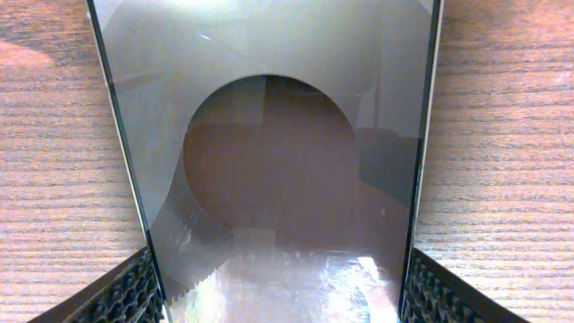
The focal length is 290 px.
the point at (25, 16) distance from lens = 0.073 m
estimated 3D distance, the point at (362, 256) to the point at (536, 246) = 0.057 m
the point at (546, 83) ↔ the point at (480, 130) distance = 0.019 m
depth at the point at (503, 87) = 0.077 m
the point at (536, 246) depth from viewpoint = 0.094 m
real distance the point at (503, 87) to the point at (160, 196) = 0.102 m
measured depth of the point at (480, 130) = 0.081 m
